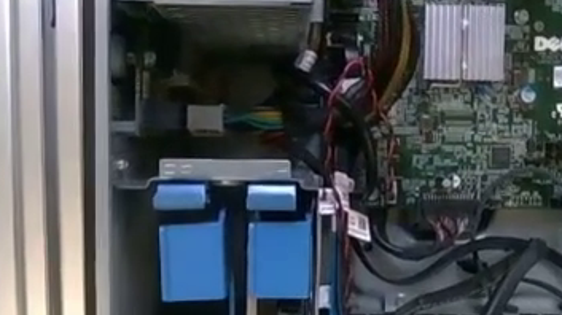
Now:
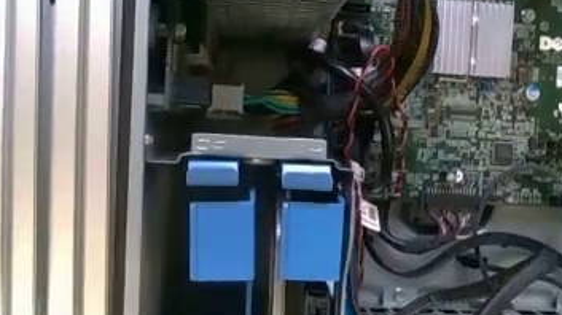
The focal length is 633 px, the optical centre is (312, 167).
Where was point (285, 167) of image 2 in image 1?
[251, 189]
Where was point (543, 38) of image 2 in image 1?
[538, 39]
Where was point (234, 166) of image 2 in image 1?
[201, 189]
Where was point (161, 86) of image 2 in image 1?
[132, 113]
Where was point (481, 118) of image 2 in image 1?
[477, 122]
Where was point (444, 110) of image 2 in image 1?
[439, 116]
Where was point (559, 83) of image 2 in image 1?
[557, 83]
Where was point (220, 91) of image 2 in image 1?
[196, 113]
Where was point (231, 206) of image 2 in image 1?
[200, 227]
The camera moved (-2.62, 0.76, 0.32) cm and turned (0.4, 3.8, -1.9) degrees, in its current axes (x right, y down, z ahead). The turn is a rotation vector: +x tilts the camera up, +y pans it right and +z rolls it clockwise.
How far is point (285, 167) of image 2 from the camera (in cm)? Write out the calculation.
Same point in image 1: (251, 189)
Lens distortion: small
Corrected for the turn = (251, 189) rotated by (-0.4, -3.8, 1.9) degrees = (207, 191)
Shift in x = 207 - 285 = -78 px
Pixels from centre = 207 - 312 = -105 px
Depth = (focal length · move right - pixels from centre · move ahead) / shift = (633 · (-2.62) - (-105) · 0.32) / (-78) = (-1658.46 - (-33.6)) / (-78) = -1624.86 / (-78) = 20.8 cm
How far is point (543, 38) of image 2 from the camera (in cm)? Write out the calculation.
Same point in image 1: (538, 39)
Lens distortion: small
Corrected for the turn = (538, 39) rotated by (-0.4, -3.8, 1.9) degrees = (495, 53)
Shift in x = 495 - 543 = -48 px
Pixels from centre = 495 - 312 = 183 px
Depth = (focal length · move right - pixels from centre · move ahead) / shift = (633 · (-2.62) - 183 · 0.32) / (-48) = (-1658.46 - 58.56) / (-48) = -1717.02 / (-48) = 35.8 cm
